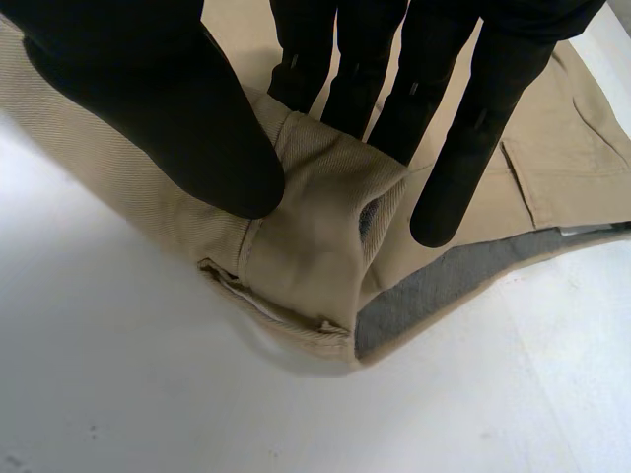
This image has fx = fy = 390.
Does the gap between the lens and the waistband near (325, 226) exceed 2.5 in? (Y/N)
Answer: Y
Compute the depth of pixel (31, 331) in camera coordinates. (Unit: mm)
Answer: 110
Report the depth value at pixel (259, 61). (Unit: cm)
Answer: 18.7
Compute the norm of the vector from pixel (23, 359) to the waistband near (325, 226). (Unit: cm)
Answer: 9.3
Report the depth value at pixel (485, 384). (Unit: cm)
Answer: 17.5
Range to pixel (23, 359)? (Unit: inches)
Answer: 4.2
